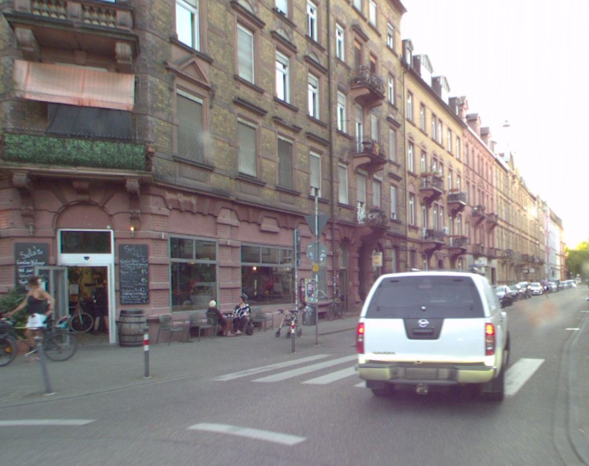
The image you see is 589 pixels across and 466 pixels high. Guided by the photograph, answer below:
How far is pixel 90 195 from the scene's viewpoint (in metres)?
15.7

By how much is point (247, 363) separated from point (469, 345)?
22.8ft

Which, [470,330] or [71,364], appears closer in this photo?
[470,330]

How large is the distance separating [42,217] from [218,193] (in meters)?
4.80

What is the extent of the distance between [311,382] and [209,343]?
24.7ft

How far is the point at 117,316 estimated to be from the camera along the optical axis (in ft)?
50.8

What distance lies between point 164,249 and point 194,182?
234 cm

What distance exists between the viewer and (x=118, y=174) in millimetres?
14963

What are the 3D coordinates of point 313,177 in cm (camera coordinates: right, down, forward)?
(107, -238, 2390)

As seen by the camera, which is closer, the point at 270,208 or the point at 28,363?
the point at 28,363

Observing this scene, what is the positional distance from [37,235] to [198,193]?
14.2 ft

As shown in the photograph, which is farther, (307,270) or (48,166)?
(307,270)

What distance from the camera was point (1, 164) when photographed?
51.4 feet

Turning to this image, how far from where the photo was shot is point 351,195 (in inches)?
1034

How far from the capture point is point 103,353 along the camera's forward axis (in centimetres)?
1357

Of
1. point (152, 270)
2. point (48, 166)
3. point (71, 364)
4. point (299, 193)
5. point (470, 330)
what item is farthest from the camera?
point (299, 193)

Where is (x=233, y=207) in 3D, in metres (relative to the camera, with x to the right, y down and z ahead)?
(-1.81, -0.82, 19.01)

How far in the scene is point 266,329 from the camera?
19.0 metres

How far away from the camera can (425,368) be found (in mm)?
5979

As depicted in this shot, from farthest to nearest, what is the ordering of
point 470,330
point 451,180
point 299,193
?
point 451,180 → point 299,193 → point 470,330

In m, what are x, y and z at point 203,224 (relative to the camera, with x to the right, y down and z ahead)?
(-2.61, -0.22, 17.70)

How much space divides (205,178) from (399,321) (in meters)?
12.6

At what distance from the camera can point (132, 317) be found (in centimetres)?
1479
